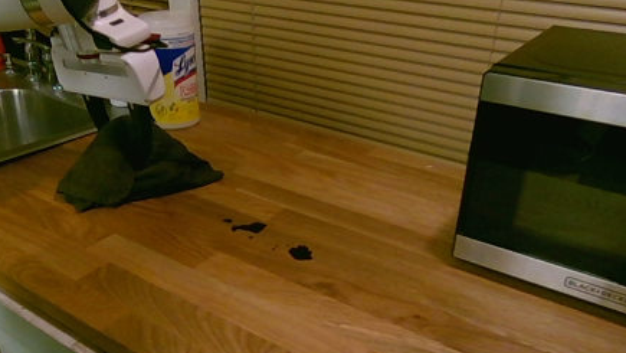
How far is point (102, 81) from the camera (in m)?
0.811
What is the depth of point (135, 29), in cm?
74.8
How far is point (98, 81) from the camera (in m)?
0.817
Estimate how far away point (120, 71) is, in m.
0.780
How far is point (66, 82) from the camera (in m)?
0.865
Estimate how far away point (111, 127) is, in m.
0.907
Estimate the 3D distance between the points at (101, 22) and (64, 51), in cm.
11.1
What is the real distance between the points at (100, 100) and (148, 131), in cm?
10.2
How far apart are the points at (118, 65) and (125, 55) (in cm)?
3.7
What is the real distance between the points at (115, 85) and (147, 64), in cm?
6.7
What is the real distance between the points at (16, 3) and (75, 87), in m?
0.219
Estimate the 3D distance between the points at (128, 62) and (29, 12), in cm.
13.2
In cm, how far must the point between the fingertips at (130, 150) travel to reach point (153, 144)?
5.4
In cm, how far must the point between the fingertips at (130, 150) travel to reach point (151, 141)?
5.7
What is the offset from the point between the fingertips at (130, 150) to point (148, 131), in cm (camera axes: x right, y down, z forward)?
4.1, -2.0, -5.1
